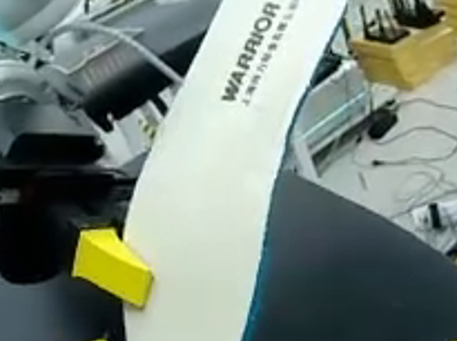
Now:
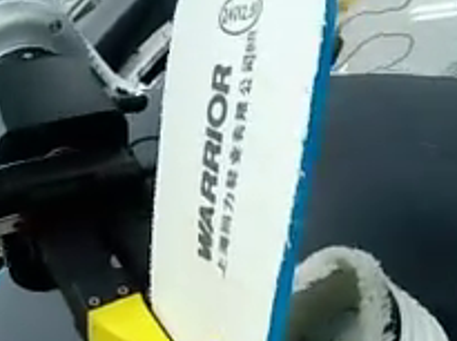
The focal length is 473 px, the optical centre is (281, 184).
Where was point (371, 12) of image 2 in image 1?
[433, 102]
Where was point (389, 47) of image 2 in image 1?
[436, 143]
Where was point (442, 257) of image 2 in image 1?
out of view
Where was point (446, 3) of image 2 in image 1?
out of view
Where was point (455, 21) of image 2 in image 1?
out of view
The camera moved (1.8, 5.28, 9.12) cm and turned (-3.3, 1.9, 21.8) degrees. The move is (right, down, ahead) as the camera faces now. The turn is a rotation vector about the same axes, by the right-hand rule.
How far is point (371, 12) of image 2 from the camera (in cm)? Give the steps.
In image 1: (433, 102)
Lens distortion: too large to triangulate
Depth by eye ≈ 197.7 cm
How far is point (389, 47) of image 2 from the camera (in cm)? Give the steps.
In image 1: (436, 143)
Lens distortion: too large to triangulate
Depth by eye ≈ 173.0 cm
